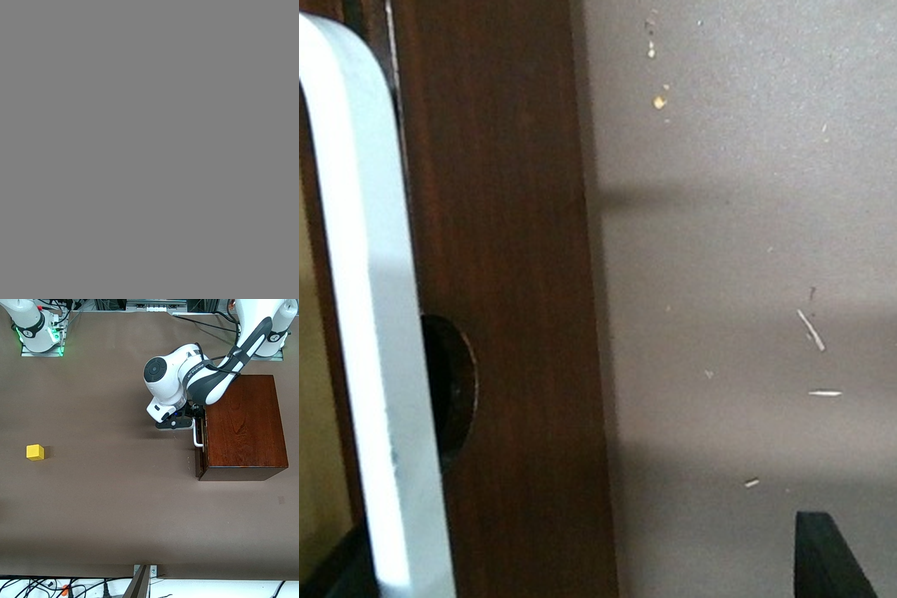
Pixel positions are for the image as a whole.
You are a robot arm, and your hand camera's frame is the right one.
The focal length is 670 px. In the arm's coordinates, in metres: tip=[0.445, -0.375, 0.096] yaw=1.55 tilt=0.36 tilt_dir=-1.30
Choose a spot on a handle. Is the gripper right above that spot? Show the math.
Handle: at (369, 320)
Going straight down, the gripper lands at: (705, 388)
Gap right in the image ≈ -0.018 m
Gap up in the image ≈ 0.065 m
Image right, in the arm's axes = (cos(yaw), sin(yaw)) = (cos(1.55), sin(1.55)) = (0.021, 1.000)
Image up, in the arm's axes = (-sin(yaw), cos(yaw)) = (-1.000, 0.021)
Move = gap right × image right + gap up × image up = -0.018 × (0.021, 1.000) + 0.065 × (-1.000, 0.021) = (-0.065, -0.017) m
Target = tip + move = (0.445, -0.375) + (-0.065, -0.017) = (0.380, -0.392) m
Distance to move = √((-0.065)² + (-0.017)²) = 0.067 m
Lined up (within 0.02 m)? 0.067 ≥ 0.02, so no
